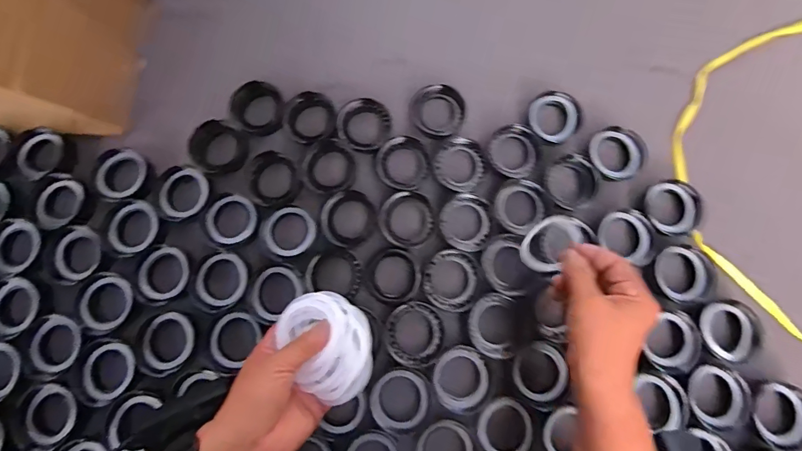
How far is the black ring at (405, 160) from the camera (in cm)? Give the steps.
Edges: (374, 163), (429, 163)
Actual size ≈ 6.8 cm
Apparent size = 429 - 374 = 55 px
Focal length ≈ 430 px
Depth = focal length · actual size / apparent size = 430 · 6.8 / 55 = 53.2 cm
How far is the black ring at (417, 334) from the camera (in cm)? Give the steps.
Edges: (413, 300), (413, 368)
Actual size ≈ 7.6 cm
Apparent size = 368 - 300 = 68 px
Depth = focal length · actual size / apparent size = 430 · 7.6 / 68 = 48.1 cm
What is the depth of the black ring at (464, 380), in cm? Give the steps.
Edges: (460, 345), (460, 415)
Actual size ≈ 7.6 cm
Apparent size = 415 - 345 = 70 px
Depth = focal length · actual size / apparent size = 430 · 7.6 / 70 = 46.7 cm
